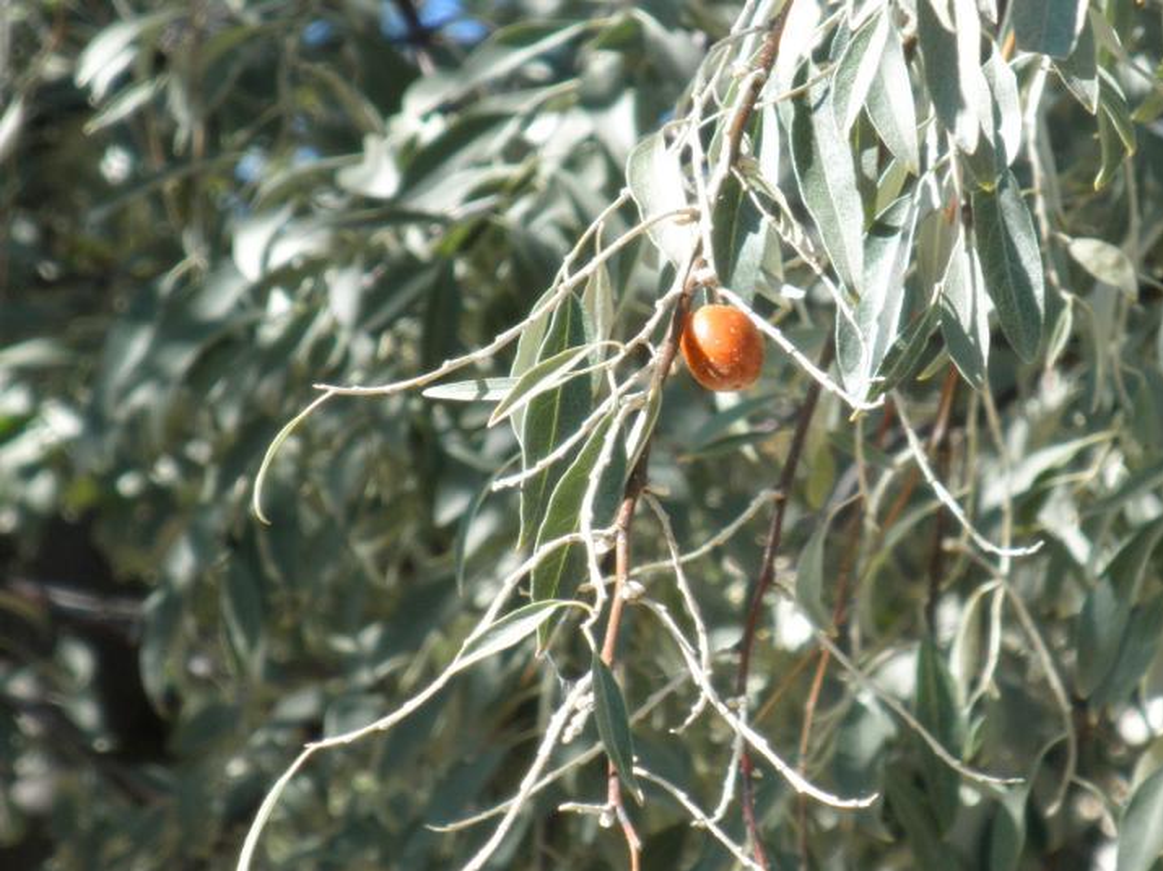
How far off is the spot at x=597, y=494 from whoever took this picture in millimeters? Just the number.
494
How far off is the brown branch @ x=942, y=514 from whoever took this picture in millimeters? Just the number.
709
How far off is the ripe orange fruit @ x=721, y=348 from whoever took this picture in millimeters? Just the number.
494
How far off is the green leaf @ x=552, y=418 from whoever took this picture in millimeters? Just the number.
514
